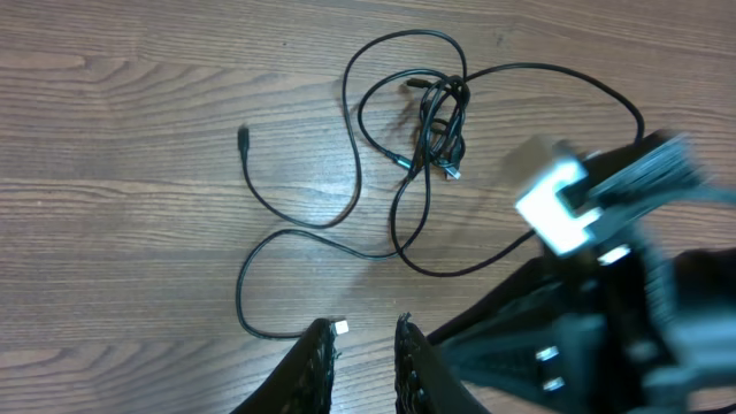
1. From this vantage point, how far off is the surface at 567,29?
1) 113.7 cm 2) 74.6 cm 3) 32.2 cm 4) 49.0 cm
4
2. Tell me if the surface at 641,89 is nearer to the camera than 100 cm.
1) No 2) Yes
2
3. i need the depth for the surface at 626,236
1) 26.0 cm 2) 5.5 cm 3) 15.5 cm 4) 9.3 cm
3
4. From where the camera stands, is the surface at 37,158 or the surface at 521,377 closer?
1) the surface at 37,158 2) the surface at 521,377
2
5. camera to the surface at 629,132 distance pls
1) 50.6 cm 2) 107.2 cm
1
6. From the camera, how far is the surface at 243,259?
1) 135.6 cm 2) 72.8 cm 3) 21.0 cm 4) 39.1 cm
4
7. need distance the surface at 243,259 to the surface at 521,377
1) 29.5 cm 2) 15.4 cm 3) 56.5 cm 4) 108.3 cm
1
